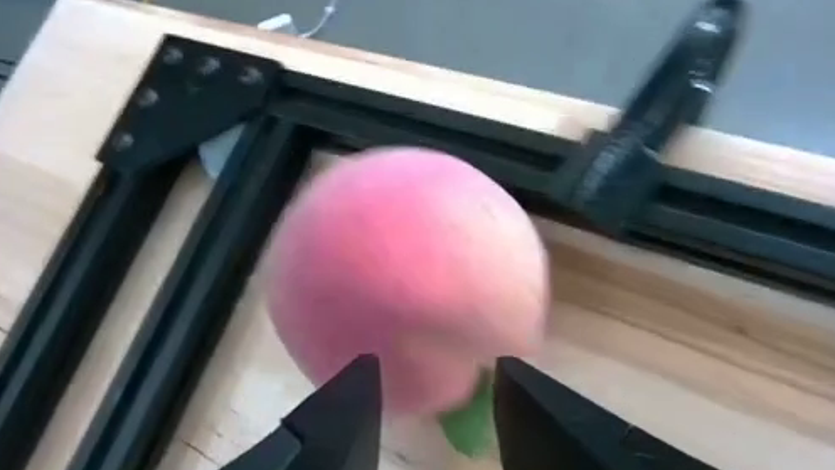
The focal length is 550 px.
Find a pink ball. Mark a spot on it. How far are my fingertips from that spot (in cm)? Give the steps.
Where the fingertips would meet: pixel (446, 382), depth ≈ 11.0 cm
Pink ball: pixel (409, 277), depth ≈ 12.4 cm
Forward = object depth − fingertip depth = 12.4 − 11.0 = 1.4 cm
Right of the fingertips ≈ -0.7 cm
Down from the fingertips ≈ -2.1 cm
Distance = √(forward² + right² + down²) = √(1.4² + (-0.7)² + (-2.1)²) = 2.6 cm
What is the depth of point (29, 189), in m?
0.24
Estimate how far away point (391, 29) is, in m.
1.30
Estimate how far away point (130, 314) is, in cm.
21.4
